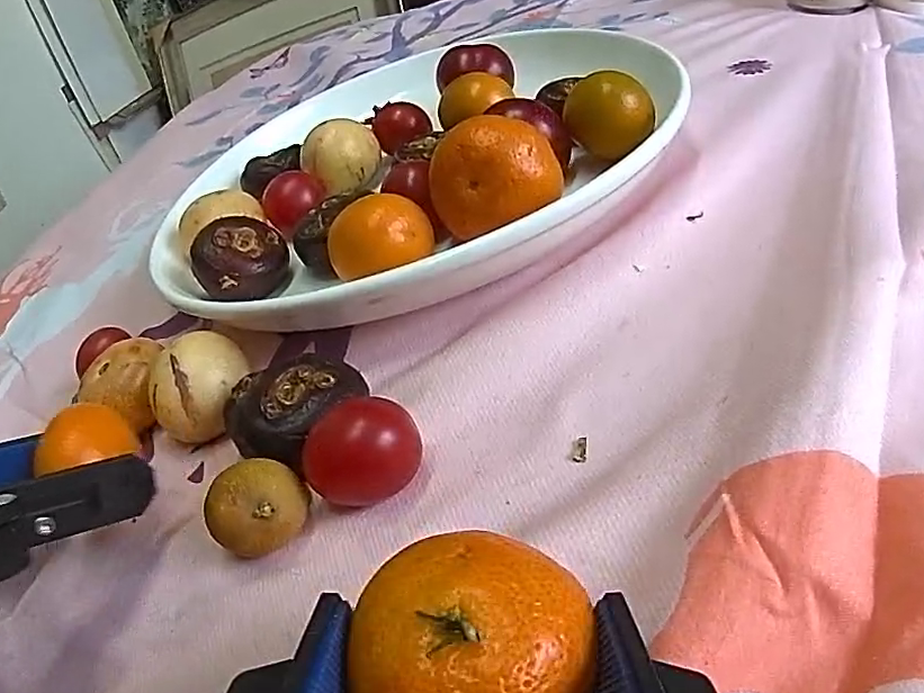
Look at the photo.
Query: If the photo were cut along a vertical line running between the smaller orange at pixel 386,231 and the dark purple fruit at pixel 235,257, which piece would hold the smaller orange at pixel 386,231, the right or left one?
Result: Right.
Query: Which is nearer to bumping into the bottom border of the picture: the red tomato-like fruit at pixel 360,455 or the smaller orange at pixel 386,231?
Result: The red tomato-like fruit.
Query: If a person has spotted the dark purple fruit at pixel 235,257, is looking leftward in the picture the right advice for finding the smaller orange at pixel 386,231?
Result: No.
